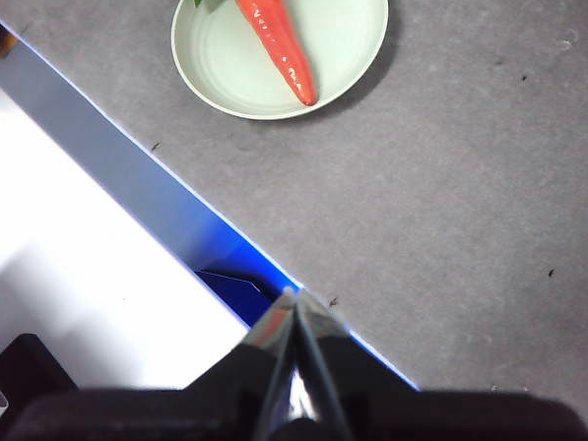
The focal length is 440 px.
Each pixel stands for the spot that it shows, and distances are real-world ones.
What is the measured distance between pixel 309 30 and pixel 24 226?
32.2 centimetres

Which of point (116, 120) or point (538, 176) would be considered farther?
point (116, 120)

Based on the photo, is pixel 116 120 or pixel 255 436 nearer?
pixel 255 436

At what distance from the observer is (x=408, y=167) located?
37.0 cm

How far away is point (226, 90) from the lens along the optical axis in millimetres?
420

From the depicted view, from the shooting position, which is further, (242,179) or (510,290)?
(242,179)

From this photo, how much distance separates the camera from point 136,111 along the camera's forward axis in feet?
1.407

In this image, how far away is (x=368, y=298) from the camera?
34.7cm

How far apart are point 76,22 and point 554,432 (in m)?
0.547

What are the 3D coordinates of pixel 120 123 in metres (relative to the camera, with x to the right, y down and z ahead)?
(-0.166, -0.093, 0.428)

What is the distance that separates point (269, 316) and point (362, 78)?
1.093 feet

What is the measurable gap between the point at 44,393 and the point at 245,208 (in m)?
0.215

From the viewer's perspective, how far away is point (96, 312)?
37.7cm

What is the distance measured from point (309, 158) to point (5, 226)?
28.7 centimetres

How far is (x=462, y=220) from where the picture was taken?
35.1 cm

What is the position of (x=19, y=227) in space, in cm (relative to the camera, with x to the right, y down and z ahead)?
(-25.1, 0.7, 41.0)

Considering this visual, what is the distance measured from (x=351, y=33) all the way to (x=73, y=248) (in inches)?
12.48

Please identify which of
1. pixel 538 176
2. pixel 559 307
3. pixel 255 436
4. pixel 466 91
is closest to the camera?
pixel 255 436

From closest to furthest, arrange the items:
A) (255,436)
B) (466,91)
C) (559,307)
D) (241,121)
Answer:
(255,436), (559,307), (466,91), (241,121)

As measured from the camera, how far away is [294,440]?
0.069 m

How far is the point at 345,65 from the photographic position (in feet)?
1.312

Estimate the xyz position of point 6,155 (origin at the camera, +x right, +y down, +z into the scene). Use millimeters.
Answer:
(-279, -64, 434)

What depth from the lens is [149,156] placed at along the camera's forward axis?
414 millimetres
